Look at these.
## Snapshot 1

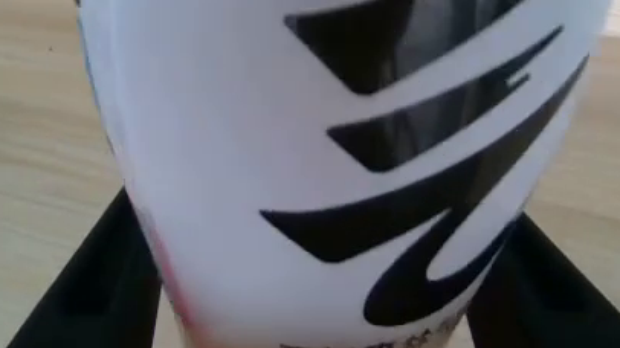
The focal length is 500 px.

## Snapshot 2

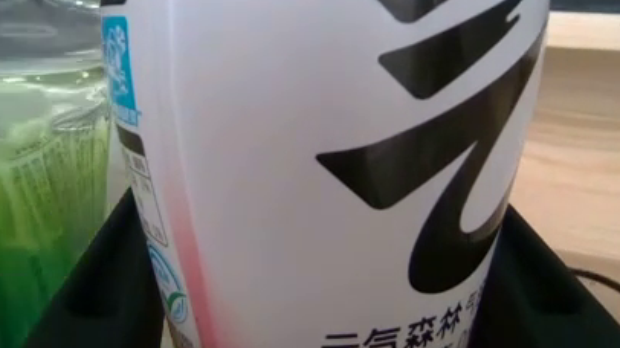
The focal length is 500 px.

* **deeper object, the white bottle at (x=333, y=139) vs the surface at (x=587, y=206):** the surface at (x=587, y=206)
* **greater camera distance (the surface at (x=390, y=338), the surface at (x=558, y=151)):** the surface at (x=558, y=151)
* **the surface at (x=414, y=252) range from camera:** 7 centimetres
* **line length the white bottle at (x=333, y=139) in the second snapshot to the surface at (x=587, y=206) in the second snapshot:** 39 centimetres
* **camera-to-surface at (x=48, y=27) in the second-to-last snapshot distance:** 35 centimetres
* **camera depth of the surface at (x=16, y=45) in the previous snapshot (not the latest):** 33 centimetres
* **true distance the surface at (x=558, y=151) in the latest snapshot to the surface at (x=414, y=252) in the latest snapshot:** 36 centimetres
